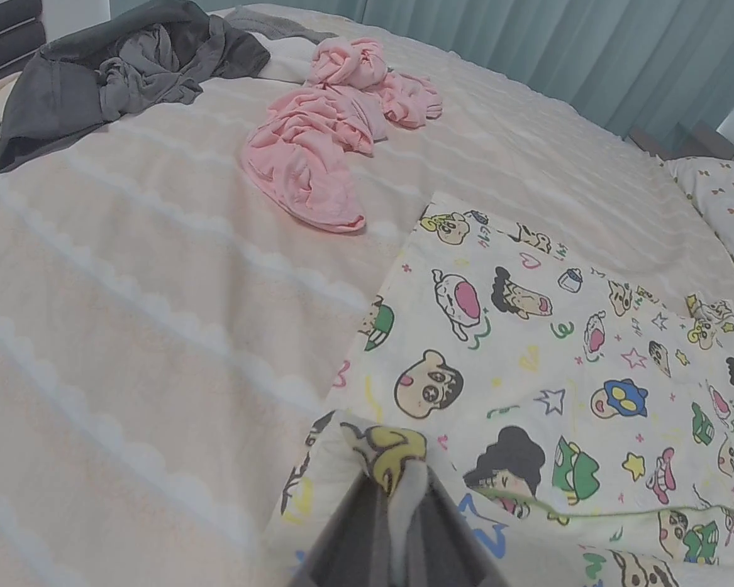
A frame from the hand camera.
From the lens, pixel (x=567, y=185) is about 44.5 centimeters away.
Measured in 3D, the distance from pixel (x=567, y=185) to pixel (x=283, y=123) is 42.4 centimeters.
Pixel (x=275, y=351) lies at roughly 19.3 centimeters from the camera.
